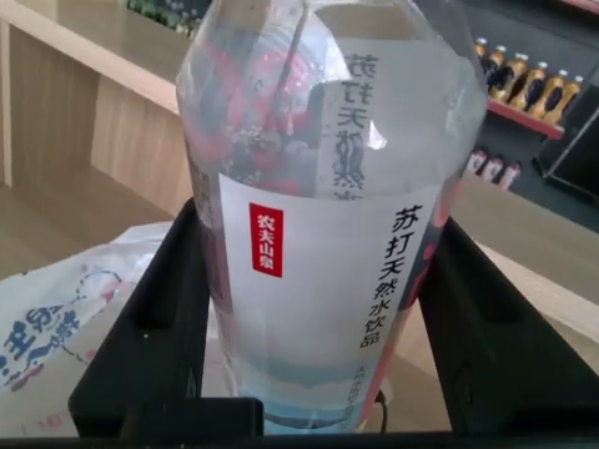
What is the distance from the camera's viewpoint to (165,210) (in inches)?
23.76

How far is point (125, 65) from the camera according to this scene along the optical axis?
372 millimetres

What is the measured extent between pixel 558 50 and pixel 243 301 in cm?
194.7

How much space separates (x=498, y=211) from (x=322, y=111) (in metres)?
0.346

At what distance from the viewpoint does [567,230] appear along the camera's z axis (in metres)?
0.393

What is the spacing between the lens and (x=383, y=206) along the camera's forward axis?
71mm

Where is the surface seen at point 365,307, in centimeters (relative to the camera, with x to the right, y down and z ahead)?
(1.4, 1.8, 8.8)

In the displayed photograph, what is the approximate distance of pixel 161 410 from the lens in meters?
0.059

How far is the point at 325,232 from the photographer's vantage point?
7.3 cm

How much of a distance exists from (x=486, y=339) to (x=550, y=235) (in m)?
0.342

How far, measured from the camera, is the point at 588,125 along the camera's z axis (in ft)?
9.759

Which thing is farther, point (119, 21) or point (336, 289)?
point (119, 21)

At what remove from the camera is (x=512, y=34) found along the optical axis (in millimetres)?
1655

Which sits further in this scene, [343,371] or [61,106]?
[61,106]

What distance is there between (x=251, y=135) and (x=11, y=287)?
9.32 inches

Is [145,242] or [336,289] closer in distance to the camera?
[336,289]

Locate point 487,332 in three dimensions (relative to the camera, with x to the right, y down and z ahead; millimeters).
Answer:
(35, 20, 78)

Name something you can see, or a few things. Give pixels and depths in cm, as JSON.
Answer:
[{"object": "bottle", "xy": [330, 213], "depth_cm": 7.0}]
